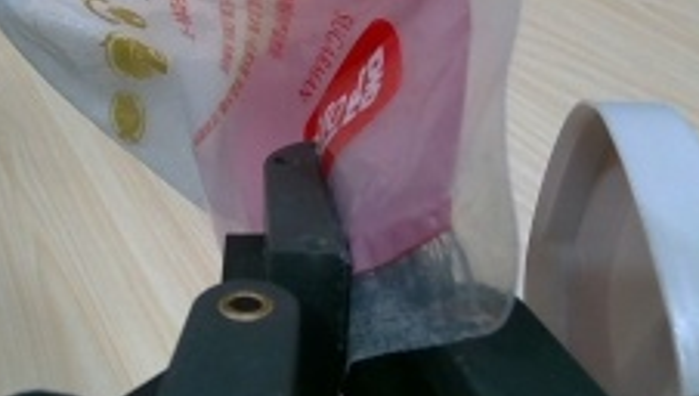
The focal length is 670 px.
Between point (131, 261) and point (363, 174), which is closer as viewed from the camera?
point (363, 174)

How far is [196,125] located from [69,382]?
183 mm

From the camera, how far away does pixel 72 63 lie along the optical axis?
158 millimetres

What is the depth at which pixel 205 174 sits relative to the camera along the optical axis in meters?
0.16

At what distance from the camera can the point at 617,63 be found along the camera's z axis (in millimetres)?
377

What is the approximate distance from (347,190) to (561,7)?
36.3 cm

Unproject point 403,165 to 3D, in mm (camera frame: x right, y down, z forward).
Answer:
(7, -4, 86)

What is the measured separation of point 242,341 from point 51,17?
0.386ft

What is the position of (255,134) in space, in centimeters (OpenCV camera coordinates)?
(-1.9, -1.3, 13.5)

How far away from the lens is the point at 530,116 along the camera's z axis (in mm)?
359

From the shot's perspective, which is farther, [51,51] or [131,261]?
[131,261]

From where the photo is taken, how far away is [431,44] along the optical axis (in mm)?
86

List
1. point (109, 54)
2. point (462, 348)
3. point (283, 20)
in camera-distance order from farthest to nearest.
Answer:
point (109, 54)
point (283, 20)
point (462, 348)

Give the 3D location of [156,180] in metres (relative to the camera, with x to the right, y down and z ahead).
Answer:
(-0.104, -0.009, 0.353)

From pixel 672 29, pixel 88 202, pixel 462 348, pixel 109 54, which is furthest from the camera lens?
pixel 672 29

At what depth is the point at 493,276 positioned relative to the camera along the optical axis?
0.08 meters

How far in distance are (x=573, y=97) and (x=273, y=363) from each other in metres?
0.33

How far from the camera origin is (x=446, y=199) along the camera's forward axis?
0.264ft

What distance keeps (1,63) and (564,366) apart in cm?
46.7

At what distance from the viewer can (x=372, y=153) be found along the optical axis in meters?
0.09

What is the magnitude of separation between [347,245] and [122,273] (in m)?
0.26

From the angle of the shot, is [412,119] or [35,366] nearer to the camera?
[412,119]

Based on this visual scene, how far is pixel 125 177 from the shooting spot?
356 mm
